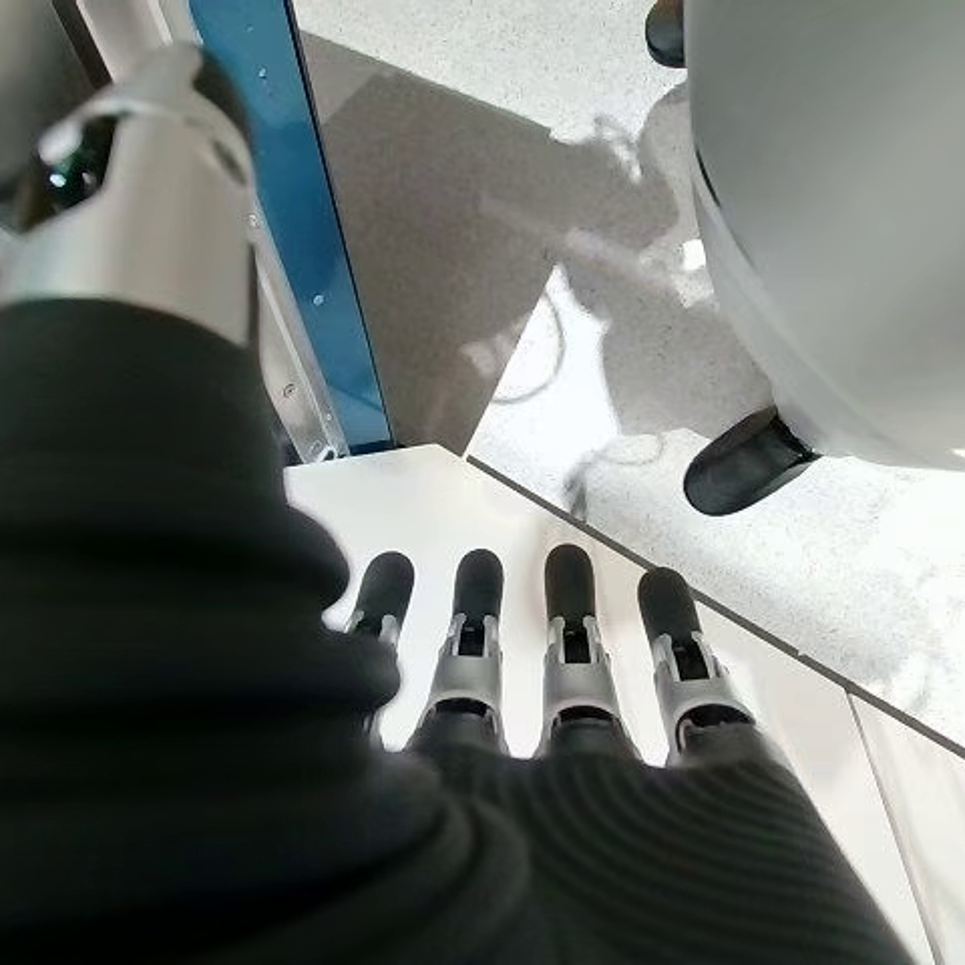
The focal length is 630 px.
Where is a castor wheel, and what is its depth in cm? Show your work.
Pixel: (754, 457)
Edge pixels: (722, 437), (765, 495)
Apparent size = √((765 − 722)² + (495 − 437)²) = 72 px
Actual size ≈ 6.1 cm
Distance = focal length × actual size / apparent size = 630 × 6.1 / 72 = 53.4 cm
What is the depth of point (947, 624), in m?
0.541
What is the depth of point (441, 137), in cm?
67.6
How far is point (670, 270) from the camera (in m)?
0.601
